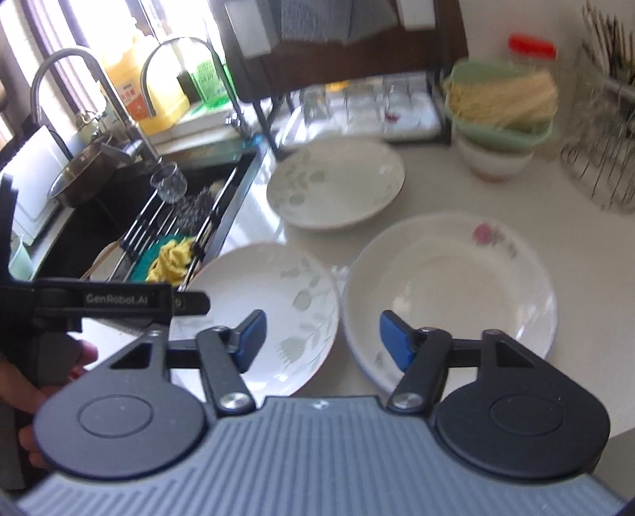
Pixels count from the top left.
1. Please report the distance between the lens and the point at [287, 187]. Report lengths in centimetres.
It's 41.5 centimetres away.
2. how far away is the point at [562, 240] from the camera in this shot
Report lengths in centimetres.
About 27.1 centimetres from the camera.
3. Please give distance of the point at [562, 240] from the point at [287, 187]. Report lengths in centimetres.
I get 38.4 centimetres.
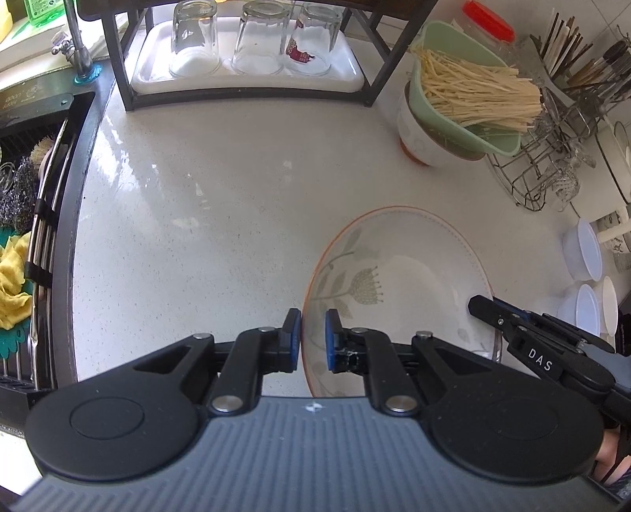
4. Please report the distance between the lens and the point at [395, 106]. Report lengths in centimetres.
It's 35.7 centimetres away.
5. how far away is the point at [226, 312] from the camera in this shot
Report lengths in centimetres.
About 22.3 centimetres from the camera.
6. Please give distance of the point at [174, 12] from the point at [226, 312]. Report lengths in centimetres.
I get 30.9 centimetres.
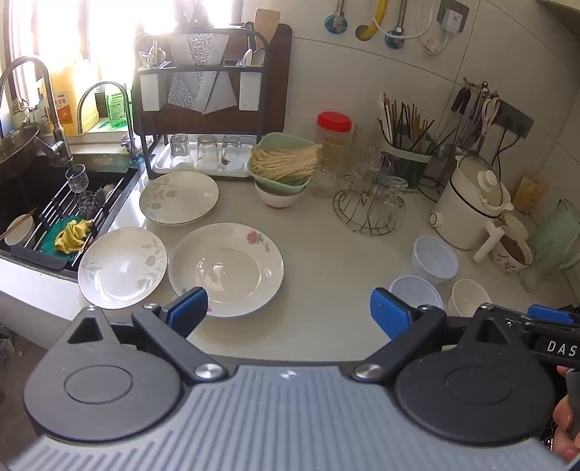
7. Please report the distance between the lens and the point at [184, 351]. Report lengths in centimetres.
It's 6.7 centimetres away.
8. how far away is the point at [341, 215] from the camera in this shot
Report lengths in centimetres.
About 64.7 centimetres from the camera.
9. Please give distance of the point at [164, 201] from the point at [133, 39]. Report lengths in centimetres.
I get 57.1 centimetres.
